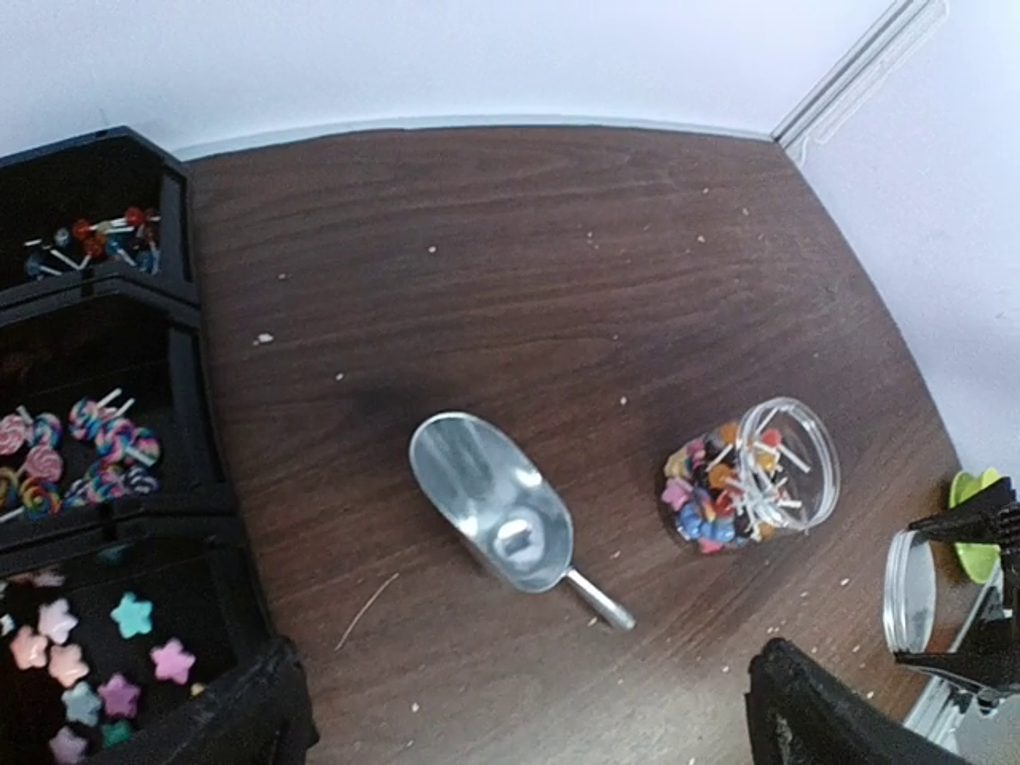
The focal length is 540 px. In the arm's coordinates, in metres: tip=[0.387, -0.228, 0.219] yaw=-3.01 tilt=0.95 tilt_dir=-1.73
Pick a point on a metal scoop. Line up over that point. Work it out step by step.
Metal scoop: pixel (472, 470)
Where the gripper would land: (386, 652)
Gap right in the picture ~ 0.032 m
Gap up in the picture ~ 0.097 m
Picture right, in the arm's axes = (cos(yaw), sin(yaw)) = (cos(-3.01), sin(-3.01)) = (-0.991, -0.131)
Picture up, in the arm's axes = (-sin(yaw), cos(yaw)) = (0.131, -0.991)
Move = gap right * picture right + gap up * picture up = 0.032 * (-0.991, -0.131) + 0.097 * (0.131, -0.991) = (-0.019, -0.100) m
New position = tip + move = (0.387, -0.228) + (-0.019, -0.100) = (0.368, -0.328) m
Length of the move = sqrt((-0.019)**2 + (-0.100)**2) = 0.102 m
Lined up before moving (within 0.02 m)? 0.102 >= 0.02, so no
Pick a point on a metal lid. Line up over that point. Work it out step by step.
Metal lid: pixel (909, 609)
Where the gripper would land: (386, 652)
Gap right in the picture ~ 0.283 m
Gap up in the picture ~ 0.006 m
Picture right, in the arm's axes = (cos(yaw), sin(yaw)) = (cos(-3.01), sin(-3.01)) = (-0.991, -0.131)
Picture up, in the arm's axes = (-sin(yaw), cos(yaw)) = (0.131, -0.991)
Move = gap right * picture right + gap up * picture up = 0.283 * (-0.991, -0.131) + 0.006 * (0.131, -0.991) = (-0.280, -0.043) m
New position = tip + move = (0.387, -0.228) + (-0.280, -0.043) = (0.107, -0.271) m
Length of the move = sqrt((-0.280)**2 + (-0.043)**2) = 0.283 m
Lined up before moving (within 0.02 m)? 0.283 >= 0.02, so no
